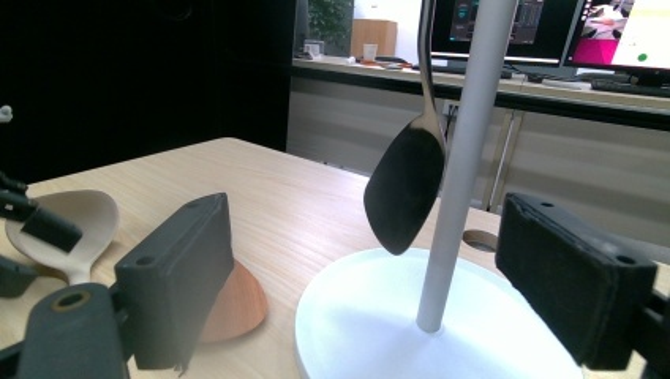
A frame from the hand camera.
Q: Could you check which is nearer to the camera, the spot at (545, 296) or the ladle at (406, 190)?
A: spot at (545, 296)
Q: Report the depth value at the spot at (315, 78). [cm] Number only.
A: 124.4
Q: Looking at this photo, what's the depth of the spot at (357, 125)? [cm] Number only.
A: 161.0
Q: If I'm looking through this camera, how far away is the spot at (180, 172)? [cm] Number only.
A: 53.6
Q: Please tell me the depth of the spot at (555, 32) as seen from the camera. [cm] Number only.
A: 140.2
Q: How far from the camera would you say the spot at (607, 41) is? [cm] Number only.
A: 129.7
